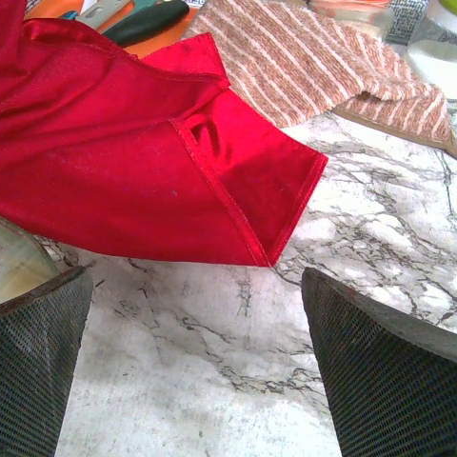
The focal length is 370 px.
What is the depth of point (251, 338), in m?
0.217
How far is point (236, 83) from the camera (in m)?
0.316
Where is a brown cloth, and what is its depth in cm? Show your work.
Location: (297, 64)
Opposite edges: (191, 23), (452, 136)
Span in the image = sqrt((452 - 191)**2 + (136 - 23)**2) = 284 px
True span ~ 25.1 cm
Distance from the camera = focal length * true span / span in the image = 370 * 25.1 / 284 = 32.7 cm
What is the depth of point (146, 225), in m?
0.215
